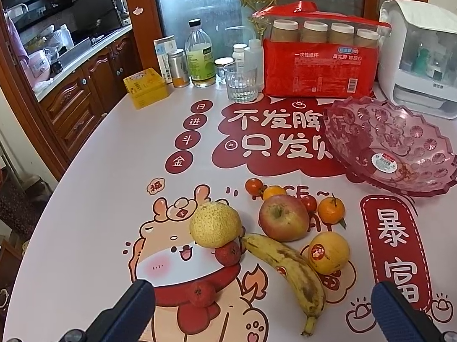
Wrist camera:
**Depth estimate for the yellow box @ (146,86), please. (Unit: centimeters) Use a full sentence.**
Along the camera's viewing axis, the yellow box @ (146,86) is 59.5 centimeters out.

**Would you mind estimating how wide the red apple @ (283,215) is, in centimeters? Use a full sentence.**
The red apple @ (283,215) is approximately 6.5 centimeters in width.

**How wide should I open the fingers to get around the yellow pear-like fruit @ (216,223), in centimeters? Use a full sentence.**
The physical width of the yellow pear-like fruit @ (216,223) comes out to 6.4 centimeters.

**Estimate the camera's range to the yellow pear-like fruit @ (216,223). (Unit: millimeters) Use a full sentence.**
Along the camera's viewing axis, the yellow pear-like fruit @ (216,223) is 302 millimeters out.

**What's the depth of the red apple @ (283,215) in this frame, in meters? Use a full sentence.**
The red apple @ (283,215) sits 0.324 meters from the camera.

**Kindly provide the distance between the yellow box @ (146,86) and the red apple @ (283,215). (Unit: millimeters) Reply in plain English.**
Straight-line distance, the yellow box @ (146,86) to the red apple @ (283,215): 550 millimeters.

